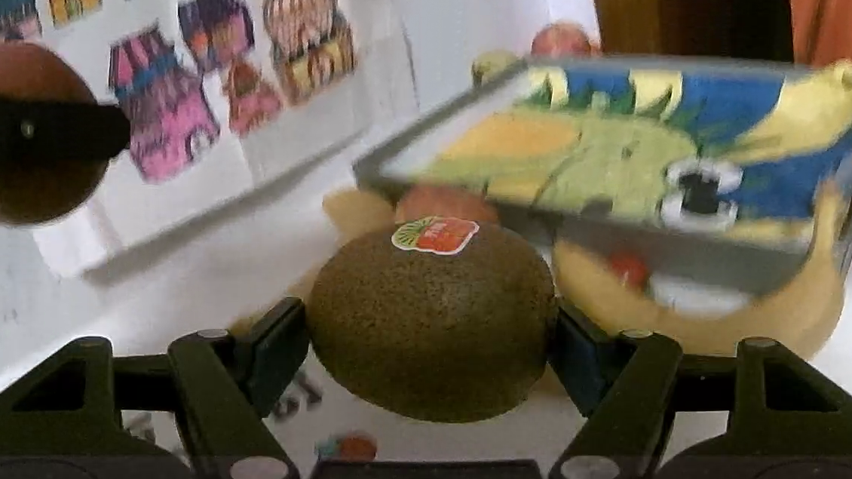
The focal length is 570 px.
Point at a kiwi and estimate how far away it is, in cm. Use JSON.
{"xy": [431, 325], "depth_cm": 10.9}
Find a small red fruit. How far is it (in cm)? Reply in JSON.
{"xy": [631, 265], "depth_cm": 27.6}
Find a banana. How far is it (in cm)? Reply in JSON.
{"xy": [797, 302], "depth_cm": 18.6}
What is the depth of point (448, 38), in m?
0.571
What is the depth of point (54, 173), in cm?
13.8
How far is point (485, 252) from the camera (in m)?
0.119
